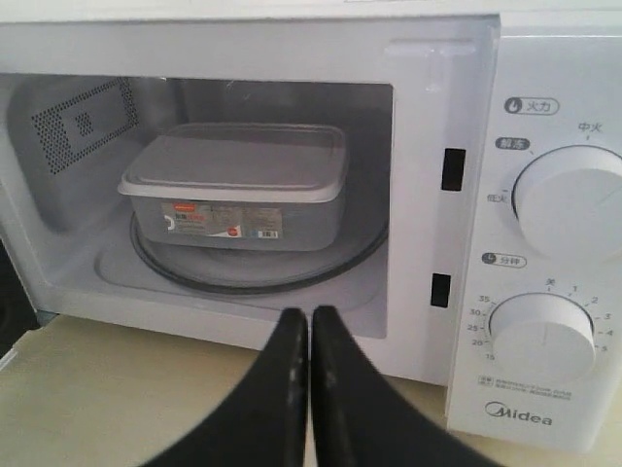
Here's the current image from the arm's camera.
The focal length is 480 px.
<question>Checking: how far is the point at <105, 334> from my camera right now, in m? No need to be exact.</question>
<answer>About 0.42 m from the camera.</answer>
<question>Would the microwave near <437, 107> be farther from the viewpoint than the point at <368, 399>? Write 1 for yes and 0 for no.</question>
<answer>1</answer>
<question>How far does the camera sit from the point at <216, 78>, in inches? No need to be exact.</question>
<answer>Its depth is about 10 in.</answer>
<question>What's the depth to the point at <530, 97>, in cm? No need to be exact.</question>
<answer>Around 19 cm.</answer>
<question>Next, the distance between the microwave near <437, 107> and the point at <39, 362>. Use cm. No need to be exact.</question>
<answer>My estimate is 37 cm.</answer>
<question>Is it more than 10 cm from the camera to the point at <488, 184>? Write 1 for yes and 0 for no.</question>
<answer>1</answer>
